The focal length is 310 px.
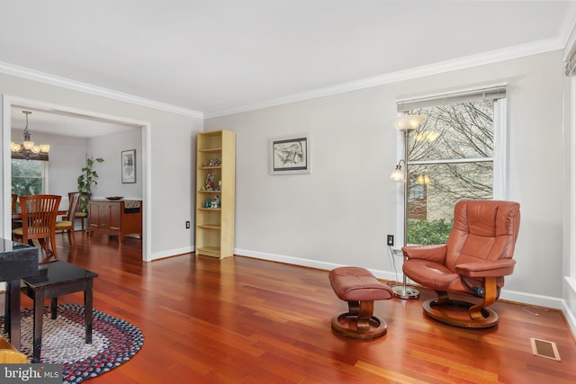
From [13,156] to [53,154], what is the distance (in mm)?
798

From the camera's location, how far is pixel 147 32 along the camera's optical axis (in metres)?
2.58

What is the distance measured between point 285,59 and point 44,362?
10.0 ft

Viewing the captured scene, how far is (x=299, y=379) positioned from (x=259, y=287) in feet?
5.52

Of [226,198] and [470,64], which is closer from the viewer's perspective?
[470,64]

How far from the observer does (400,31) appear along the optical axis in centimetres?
260

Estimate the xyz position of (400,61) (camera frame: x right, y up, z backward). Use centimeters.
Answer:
(115, 133, -321)

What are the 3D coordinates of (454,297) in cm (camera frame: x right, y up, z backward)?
(165, -104, -311)

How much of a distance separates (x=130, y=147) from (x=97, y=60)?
14.2 feet

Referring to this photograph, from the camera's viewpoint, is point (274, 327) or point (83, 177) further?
point (83, 177)

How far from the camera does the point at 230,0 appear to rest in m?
2.16

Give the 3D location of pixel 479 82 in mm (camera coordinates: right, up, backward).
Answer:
(1895, 1088, -3115)

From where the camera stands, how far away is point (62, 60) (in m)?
3.14

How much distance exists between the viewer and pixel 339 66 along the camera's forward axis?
133 inches

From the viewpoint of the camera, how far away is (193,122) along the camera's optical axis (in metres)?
5.31

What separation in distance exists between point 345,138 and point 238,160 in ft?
6.18

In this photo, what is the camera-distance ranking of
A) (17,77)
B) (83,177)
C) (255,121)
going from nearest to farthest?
(17,77) < (255,121) < (83,177)

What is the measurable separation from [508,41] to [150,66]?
3451 millimetres

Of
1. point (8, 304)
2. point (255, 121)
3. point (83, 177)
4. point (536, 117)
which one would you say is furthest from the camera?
point (83, 177)

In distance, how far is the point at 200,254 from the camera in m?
5.11

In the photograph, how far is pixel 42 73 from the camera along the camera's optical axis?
3.49 m

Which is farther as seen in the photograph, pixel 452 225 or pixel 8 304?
pixel 452 225

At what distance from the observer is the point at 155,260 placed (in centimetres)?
469
